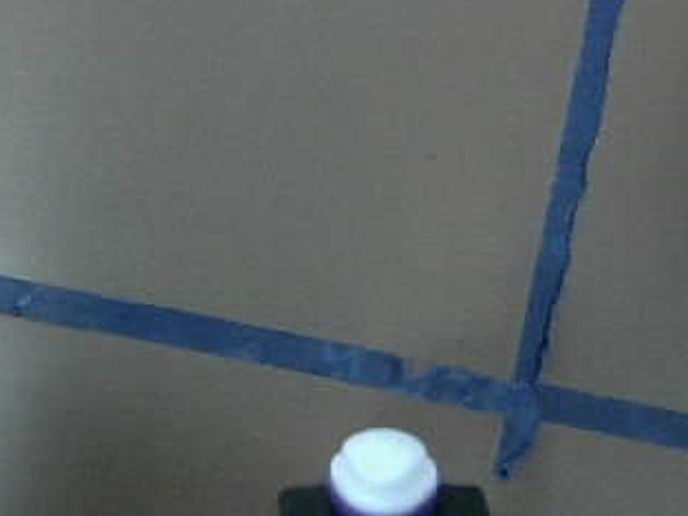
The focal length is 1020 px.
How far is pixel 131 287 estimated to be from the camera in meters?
0.28

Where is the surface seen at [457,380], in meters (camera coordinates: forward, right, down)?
(0.283, 0.031, 0.033)

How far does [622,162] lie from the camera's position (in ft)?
0.94

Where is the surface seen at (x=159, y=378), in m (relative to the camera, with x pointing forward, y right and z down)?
(0.276, -0.050, 0.032)

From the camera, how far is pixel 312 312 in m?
0.28

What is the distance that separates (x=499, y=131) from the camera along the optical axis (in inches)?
11.15

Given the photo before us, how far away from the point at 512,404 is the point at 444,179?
0.06 meters

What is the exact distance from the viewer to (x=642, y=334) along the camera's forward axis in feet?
0.94

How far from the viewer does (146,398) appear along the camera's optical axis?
0.905ft

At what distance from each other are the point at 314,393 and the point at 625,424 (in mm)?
85

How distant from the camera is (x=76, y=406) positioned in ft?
0.90

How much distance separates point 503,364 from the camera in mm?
284

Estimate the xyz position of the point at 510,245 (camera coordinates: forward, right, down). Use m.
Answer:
(0.284, 0.046, -0.003)

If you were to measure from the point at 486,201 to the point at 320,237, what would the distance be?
0.153 ft

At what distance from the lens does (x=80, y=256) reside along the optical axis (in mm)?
274

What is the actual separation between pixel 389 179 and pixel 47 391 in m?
0.11

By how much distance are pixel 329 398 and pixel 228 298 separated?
3.8cm
